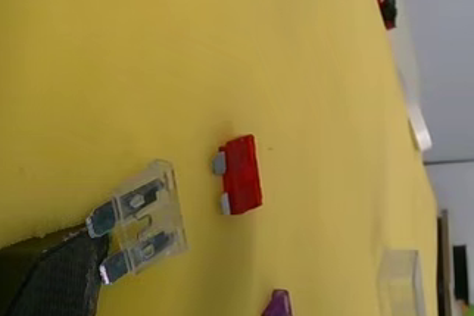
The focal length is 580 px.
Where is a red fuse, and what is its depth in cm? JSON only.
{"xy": [236, 160], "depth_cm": 14.6}
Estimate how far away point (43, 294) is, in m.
0.073
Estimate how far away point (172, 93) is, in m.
0.129
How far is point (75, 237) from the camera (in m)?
0.085
